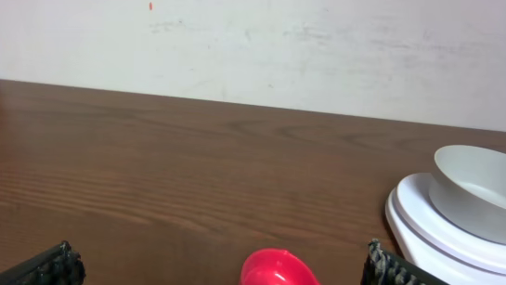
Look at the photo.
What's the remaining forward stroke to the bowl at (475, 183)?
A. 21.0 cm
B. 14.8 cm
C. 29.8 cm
A
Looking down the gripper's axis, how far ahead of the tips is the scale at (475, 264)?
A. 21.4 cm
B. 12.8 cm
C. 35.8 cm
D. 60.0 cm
B
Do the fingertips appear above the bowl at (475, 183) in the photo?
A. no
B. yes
A
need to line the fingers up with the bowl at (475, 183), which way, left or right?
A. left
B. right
B
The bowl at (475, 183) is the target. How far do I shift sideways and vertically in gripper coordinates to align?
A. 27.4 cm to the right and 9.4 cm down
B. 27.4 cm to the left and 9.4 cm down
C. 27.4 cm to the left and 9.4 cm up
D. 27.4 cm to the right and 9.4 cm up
A
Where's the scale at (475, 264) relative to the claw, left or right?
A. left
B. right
B
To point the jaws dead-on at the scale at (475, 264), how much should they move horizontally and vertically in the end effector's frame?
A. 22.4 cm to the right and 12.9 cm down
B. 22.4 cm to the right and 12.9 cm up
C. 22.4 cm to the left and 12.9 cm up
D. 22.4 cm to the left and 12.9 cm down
A
